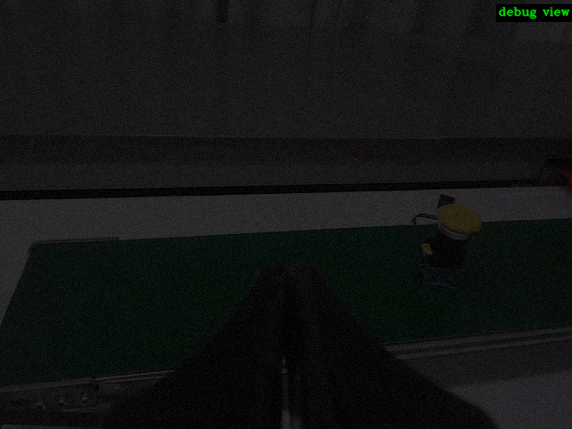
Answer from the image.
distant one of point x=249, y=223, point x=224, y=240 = point x=249, y=223
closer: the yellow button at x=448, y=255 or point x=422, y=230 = the yellow button at x=448, y=255
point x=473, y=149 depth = 66.8 cm
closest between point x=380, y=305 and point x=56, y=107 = point x=380, y=305
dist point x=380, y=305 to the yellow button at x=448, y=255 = 8.0 cm
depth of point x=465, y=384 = 41.5 cm
